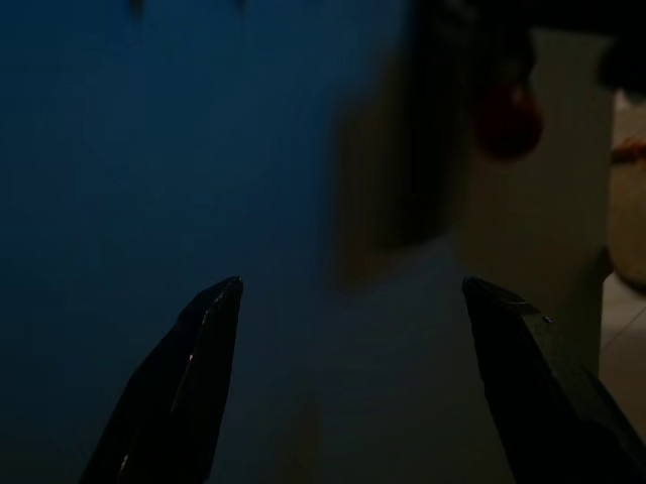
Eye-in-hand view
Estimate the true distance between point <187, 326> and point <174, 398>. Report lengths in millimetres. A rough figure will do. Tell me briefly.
I get 18 mm.

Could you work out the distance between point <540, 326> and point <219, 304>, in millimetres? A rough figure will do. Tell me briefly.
Estimated: 67 mm.

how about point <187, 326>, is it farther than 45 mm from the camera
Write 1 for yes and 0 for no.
1

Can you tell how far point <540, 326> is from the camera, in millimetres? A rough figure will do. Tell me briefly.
78 mm from the camera.

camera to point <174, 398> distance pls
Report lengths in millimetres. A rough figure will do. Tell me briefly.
Roughly 68 mm.

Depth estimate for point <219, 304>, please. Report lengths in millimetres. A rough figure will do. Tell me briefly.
Close to 92 mm.

